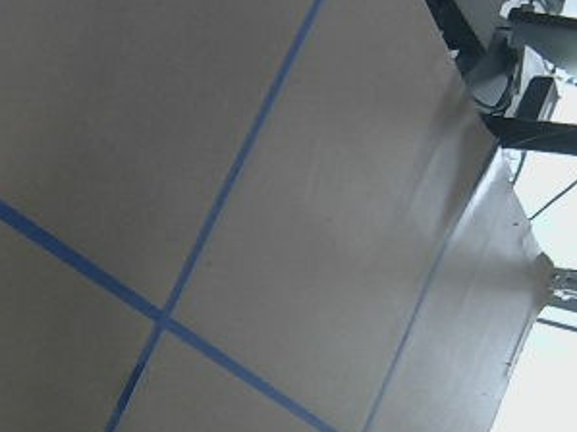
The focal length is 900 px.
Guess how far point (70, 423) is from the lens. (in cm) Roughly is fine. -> 61 centimetres
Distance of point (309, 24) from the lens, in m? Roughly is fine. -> 0.75 metres
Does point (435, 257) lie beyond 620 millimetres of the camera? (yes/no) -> yes
